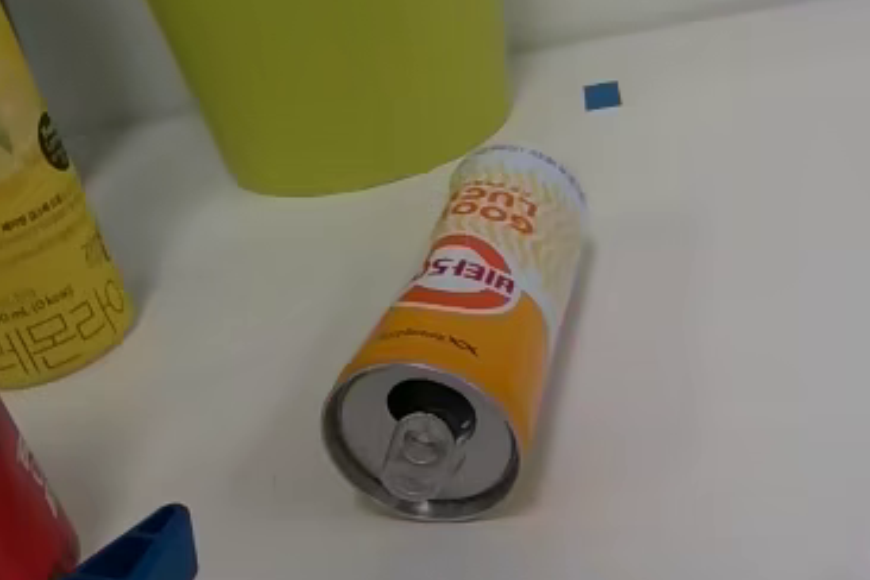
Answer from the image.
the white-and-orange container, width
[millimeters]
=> 46
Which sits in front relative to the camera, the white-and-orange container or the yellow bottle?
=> white-and-orange container
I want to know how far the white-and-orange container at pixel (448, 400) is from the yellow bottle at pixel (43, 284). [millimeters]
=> 181
